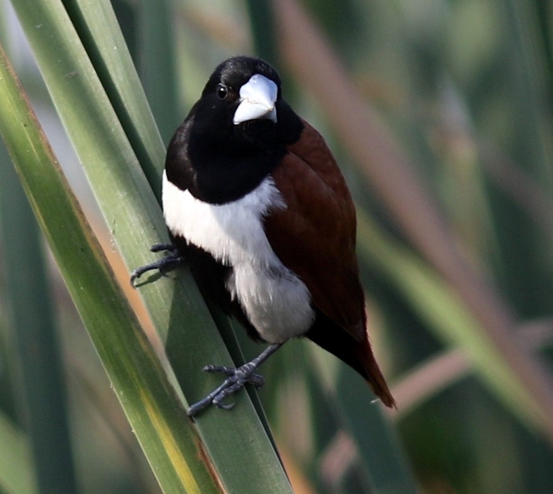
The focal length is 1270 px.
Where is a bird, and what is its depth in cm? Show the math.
Position in the image: (265, 225)
Edges: (214, 71), (386, 405)
Span in the image = √((386 - 214)² + (405 - 71)²) = 376 px
Actual span ≈ 9.3 cm
Depth = focal length × actual span / span in the image = 1270 × 9.3 / 376 = 31.4 cm
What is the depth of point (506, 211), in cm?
38.4
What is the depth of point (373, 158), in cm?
35.2
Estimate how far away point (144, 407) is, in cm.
24.9
